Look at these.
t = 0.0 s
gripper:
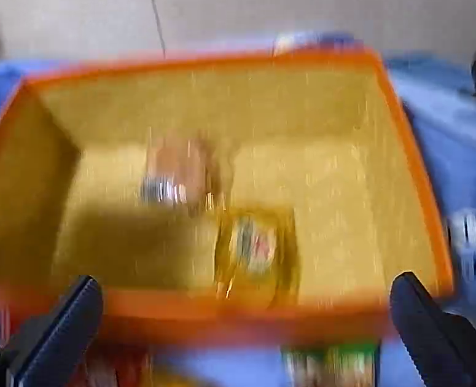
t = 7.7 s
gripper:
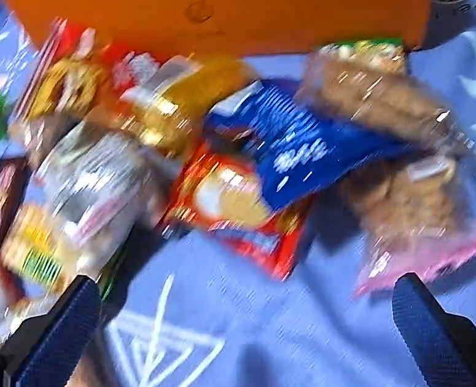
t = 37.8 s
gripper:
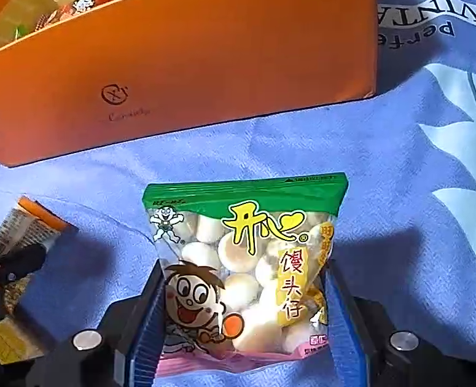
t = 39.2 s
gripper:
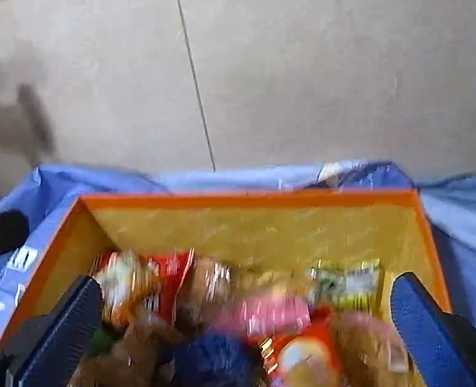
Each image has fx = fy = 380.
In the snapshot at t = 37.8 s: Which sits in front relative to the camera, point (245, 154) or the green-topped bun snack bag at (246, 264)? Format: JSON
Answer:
{"value": "green-topped bun snack bag at (246, 264)"}
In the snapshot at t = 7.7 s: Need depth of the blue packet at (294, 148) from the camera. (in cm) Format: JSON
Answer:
{"value_cm": 17.5}
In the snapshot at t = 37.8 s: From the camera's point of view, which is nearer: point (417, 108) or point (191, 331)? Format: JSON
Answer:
{"value": "point (191, 331)"}
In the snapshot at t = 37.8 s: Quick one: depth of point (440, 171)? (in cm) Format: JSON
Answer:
{"value_cm": 20.2}
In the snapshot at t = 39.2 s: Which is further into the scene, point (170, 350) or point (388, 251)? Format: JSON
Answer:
{"value": "point (388, 251)"}
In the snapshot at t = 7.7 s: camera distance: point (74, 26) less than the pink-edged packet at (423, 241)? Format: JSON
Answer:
{"value": false}
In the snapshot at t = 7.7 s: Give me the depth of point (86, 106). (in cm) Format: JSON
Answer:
{"value_cm": 22.6}
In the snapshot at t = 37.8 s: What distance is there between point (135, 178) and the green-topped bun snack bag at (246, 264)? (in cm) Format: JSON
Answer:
{"value_cm": 17.6}
